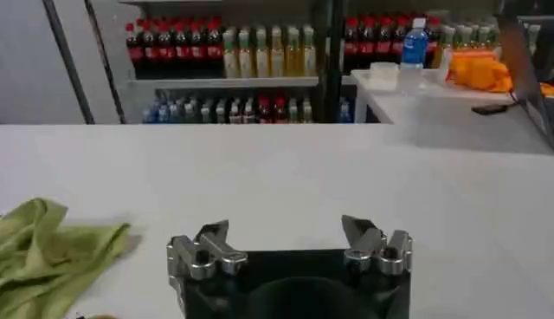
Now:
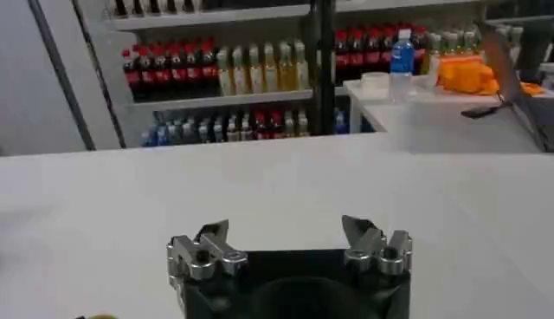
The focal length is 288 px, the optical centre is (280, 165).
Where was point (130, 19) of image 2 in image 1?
out of view
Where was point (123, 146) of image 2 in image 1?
[123, 122]
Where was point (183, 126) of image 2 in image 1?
[186, 106]
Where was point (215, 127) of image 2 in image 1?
[218, 110]
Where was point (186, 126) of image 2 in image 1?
[188, 107]
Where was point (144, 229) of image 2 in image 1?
[140, 209]
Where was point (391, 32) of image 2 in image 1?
[404, 21]
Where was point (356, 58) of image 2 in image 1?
[365, 47]
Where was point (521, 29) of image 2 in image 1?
[538, 27]
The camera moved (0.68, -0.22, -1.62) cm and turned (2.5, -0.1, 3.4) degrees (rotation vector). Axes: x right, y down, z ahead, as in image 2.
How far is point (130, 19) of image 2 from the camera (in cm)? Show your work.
In image 1: out of view, so can't triangulate
Depth ≈ 120.0 cm
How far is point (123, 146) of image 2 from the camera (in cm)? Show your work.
In image 1: (123, 122)
Lens distortion: small
With the camera's turn undone = (123, 122) rotated by (-2.5, 0.1, -3.4) degrees = (123, 144)
Parallax in y = 144 − 146 = -2 px, too small to triangulate
Depth ≈ 133.5 cm
